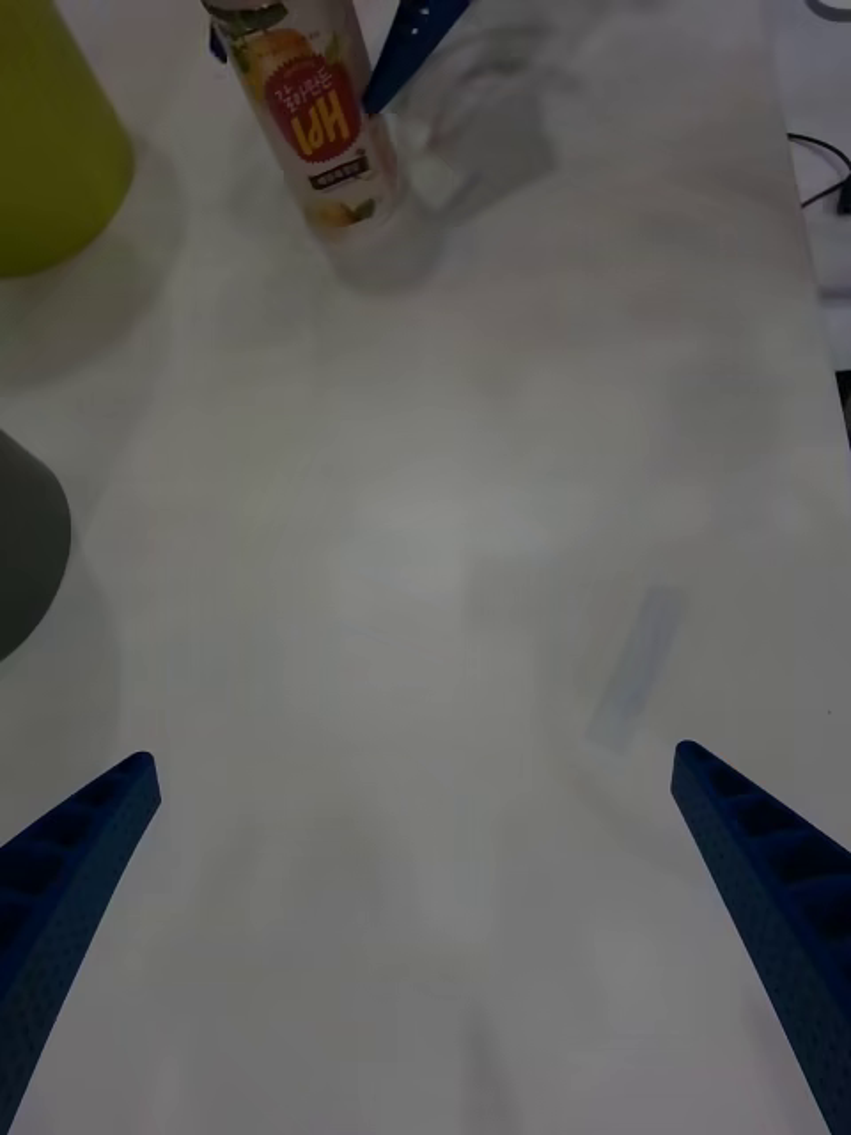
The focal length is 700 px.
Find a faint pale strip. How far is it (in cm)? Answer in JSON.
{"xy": [635, 664], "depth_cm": 33.1}
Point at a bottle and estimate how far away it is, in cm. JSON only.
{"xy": [320, 107], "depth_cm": 35.3}
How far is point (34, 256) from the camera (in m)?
0.494
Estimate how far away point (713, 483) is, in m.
0.350
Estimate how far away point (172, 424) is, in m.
0.433
